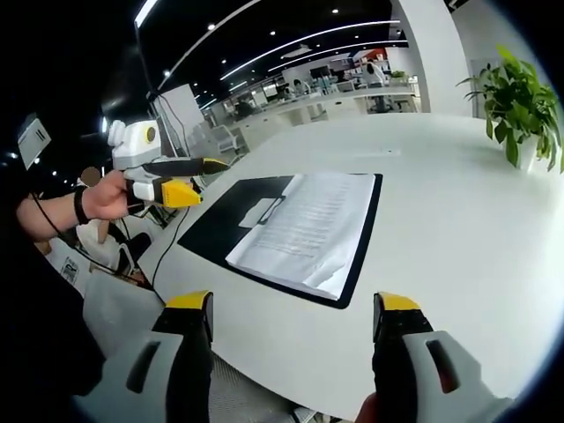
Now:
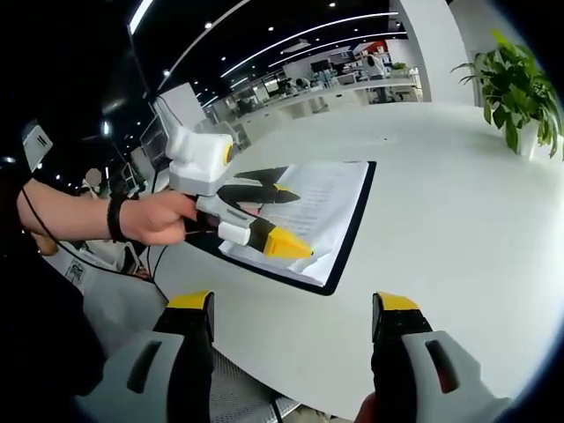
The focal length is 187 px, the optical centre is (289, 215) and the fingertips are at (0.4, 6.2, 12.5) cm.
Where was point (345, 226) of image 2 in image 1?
[357, 240]
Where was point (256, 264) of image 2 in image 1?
[267, 277]
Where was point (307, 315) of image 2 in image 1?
[319, 326]
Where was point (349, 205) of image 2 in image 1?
[359, 219]
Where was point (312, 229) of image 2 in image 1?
[324, 242]
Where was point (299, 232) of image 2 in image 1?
[311, 245]
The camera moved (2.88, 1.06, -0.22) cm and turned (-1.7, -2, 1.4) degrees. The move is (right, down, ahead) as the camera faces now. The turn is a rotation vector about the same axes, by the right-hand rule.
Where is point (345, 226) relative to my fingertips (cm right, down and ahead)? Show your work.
Same point in image 1: (357, 240)
Lens distortion: too large to triangulate
Estimated depth ≈ 26.9 cm
Right of the camera ≈ 8.5 cm
Down from the camera ≈ 1.7 cm
From the fingertips = (right, down, depth) - fingertips = (8.5, 1.7, 26.9) - (0.4, 6.2, 12.5) = (8.1, -4.5, 14.4) cm
Is that point where the fingertips would close? no
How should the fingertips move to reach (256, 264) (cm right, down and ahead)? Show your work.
Same point in image 1: (267, 277)
Lens distortion: small
Corrected for the turn = (267, 277) rotated by (1.7, 2, -1.4) degrees = (275, 271)
Parallax in x = 275 - 256 = 19 px
Pixels from centre = 275 - 289 = -14 px
Depth = (focal length · move right - pixels from centre · move ahead) / parallax = (187 · 2.88 - (-14) · (-0.22)) / 19 = (538.56 - 3.08) / 19 = 535.48 / 19 = 28.2 cm
Right of the camera ≈ -5.2 cm
Down from the camera ≈ 7.7 cm
From the fingertips = (right, down, depth) - fingertips = (-5.2, 7.7, 28.2) - (0.4, 6.2, 12.5) = (-5.6, 1.5, 15.7) cm
Is that point where the fingertips would close? no
